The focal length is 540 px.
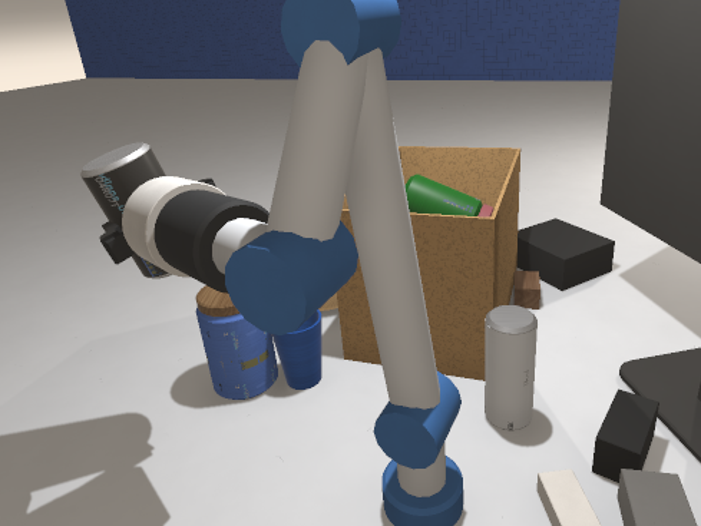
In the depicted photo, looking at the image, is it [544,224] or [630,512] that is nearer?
[630,512]

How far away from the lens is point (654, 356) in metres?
0.669

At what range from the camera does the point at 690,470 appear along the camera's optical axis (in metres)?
0.526

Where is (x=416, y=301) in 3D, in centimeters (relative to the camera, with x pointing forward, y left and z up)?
(41.9, -5.2, -3.0)

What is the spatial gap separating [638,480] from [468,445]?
0.170m

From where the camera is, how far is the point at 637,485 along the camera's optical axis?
0.474 metres

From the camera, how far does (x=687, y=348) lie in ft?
2.266

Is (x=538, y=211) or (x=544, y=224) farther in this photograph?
(x=538, y=211)

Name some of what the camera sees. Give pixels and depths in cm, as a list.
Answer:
- box (625, 434): 51.5 cm
- block (526, 290): 80.0 cm
- cup (301, 354): 66.9 cm
- monitor (684, 146): 58.6 cm

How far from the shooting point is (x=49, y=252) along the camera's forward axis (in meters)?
1.194

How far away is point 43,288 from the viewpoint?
103.7 cm

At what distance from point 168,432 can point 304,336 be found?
19.3cm

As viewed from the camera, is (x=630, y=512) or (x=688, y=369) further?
(x=688, y=369)

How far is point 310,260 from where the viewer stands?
31.4cm

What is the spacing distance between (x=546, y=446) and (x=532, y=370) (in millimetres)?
83

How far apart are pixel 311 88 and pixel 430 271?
346 mm

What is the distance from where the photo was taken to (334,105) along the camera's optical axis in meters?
0.331

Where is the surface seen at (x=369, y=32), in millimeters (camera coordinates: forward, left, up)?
(332, -12, 145)
